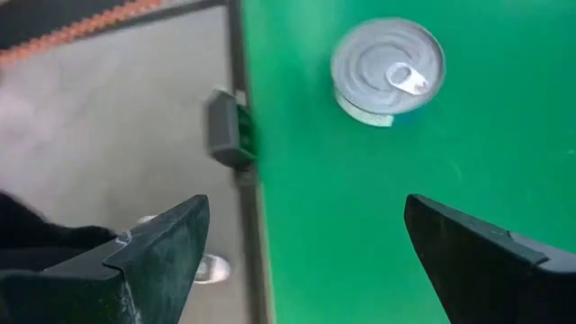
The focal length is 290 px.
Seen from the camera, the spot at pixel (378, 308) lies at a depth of 8.9 in.
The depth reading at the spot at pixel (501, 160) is 9.3 in.
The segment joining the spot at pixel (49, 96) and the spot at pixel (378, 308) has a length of 73.4 in.
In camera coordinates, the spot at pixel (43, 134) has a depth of 56.4 in.
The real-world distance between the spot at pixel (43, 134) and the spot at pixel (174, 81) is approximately 28.5 in.
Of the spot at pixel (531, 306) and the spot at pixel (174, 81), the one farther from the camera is the spot at pixel (174, 81).
